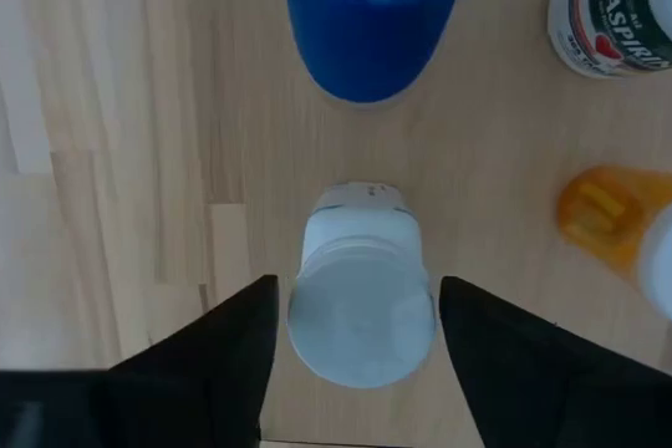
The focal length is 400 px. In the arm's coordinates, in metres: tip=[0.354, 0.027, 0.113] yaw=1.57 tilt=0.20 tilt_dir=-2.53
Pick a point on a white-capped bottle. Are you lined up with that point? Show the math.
White-capped bottle: pixel (362, 303)
Where the gripper would land: (367, 298)
Error right in the picture ≈ -0.001 m
Error up in the picture ≈ 0.003 m
Picture right, in the arm's axes = (cos(yaw), sin(yaw)) = (cos(1.57), sin(1.57)) = (0.001, 1.000)
Picture up, in the arm's axes = (-sin(yaw), cos(yaw)) = (-1.000, 0.001)
Move = error right × picture right + error up × picture up = -0.001 × (0.001, 1.000) + 0.003 × (-1.000, 0.001) = (-0.003, -0.001) m
New position = tip + move = (0.354, 0.027) + (-0.003, -0.001) = (0.351, 0.026) m
Distance to move = √((-0.003)² + (-0.001)²) = 0.003 m
Lined up (within 0.02 m)? 0.003 < 0.02, so yes
